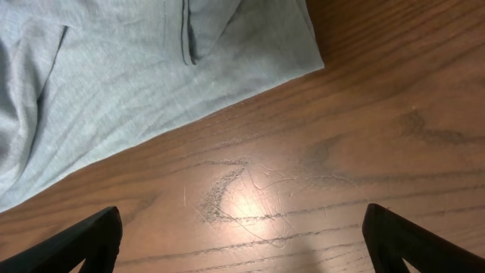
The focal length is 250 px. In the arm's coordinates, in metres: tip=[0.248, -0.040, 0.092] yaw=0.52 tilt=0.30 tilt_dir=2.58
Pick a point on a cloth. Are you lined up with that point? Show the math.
Cloth: at (122, 67)
Spot straight below the gripper: (260, 157)
Offset right in the image ≈ -0.112 m
Offset up in the image ≈ 0.071 m
Image right, in the arm's axes = (cos(yaw), sin(yaw)) = (cos(0.52), sin(0.52)) = (0.868, 0.497)
Image up, in the arm's axes = (-sin(yaw), cos(yaw)) = (-0.497, 0.868)
Move = offset right · image right + offset up · image up = -0.112 · (0.868, 0.497) + 0.071 · (-0.497, 0.868) = (-0.133, 0.006) m
Target = tip + move = (0.248, -0.040) + (-0.133, 0.006) = (0.115, -0.034) m
Length of the move = √((-0.133)² + 0.006²) = 0.133 m
Lined up (within 0.02 m)? 0.133 ≥ 0.02, so no
